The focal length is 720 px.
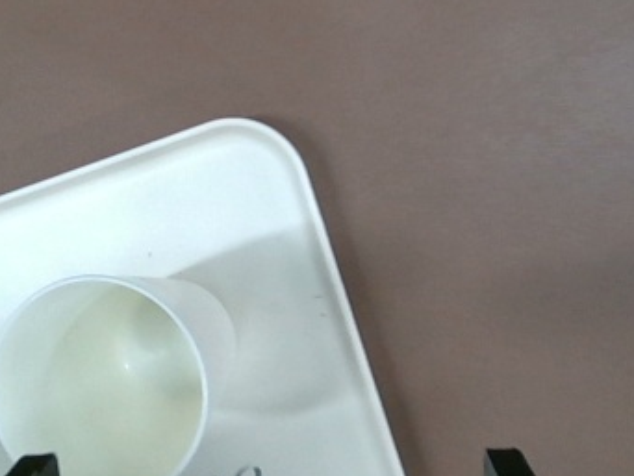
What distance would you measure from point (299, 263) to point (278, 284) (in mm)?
13

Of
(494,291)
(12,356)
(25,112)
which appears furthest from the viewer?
(25,112)

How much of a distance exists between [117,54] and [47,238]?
89 mm

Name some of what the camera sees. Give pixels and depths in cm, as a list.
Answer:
- tray (316,256): 30.9 cm

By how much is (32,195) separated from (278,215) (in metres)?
0.112

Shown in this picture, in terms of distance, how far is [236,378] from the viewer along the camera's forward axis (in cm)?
31.7

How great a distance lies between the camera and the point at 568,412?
0.302 metres

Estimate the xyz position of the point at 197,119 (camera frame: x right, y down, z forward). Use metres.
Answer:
(-0.053, -0.053, 0.316)

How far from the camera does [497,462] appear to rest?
0.143m

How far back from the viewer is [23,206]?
0.326 m

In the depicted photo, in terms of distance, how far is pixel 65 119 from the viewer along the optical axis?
324mm

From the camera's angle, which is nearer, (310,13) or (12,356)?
(12,356)

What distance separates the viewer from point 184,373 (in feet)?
1.046

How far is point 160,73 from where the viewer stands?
317 mm

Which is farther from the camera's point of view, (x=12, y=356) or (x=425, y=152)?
(x=425, y=152)

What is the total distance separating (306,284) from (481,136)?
0.319ft

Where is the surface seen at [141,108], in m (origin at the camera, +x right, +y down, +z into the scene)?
(-0.078, -0.058, 0.319)

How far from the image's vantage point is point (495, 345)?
0.305m
